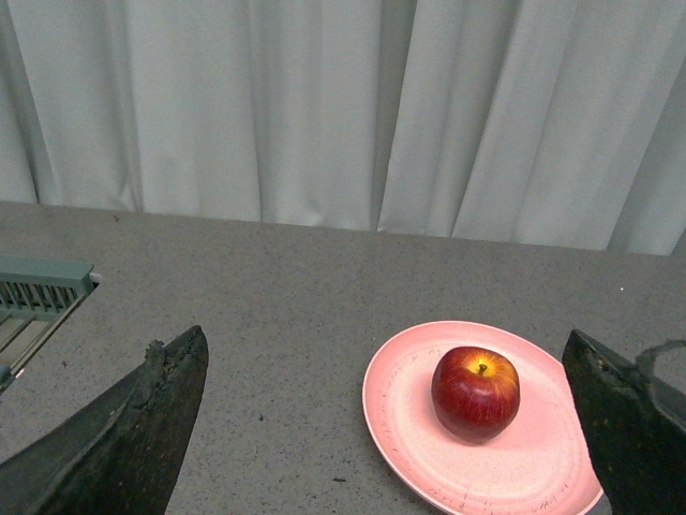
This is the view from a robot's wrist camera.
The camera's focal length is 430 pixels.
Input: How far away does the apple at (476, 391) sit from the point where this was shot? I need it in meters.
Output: 0.358 meters
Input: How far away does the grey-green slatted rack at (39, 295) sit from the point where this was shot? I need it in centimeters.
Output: 60.3 centimeters
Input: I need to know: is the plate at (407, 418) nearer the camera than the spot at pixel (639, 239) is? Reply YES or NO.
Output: YES
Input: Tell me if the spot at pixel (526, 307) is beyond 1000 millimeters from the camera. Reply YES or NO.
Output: NO
